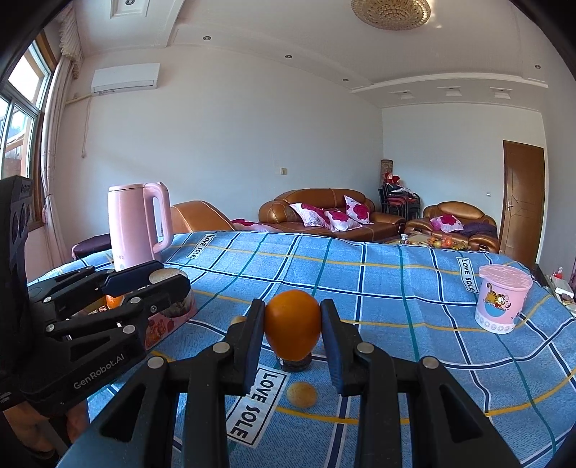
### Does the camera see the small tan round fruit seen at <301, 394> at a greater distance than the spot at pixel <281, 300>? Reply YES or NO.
YES.

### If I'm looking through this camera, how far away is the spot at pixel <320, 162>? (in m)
About 3.183 m from the camera.

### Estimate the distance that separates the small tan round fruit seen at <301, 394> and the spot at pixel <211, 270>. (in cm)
It's about 35.1 cm.

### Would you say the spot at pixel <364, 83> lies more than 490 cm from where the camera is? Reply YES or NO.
NO.

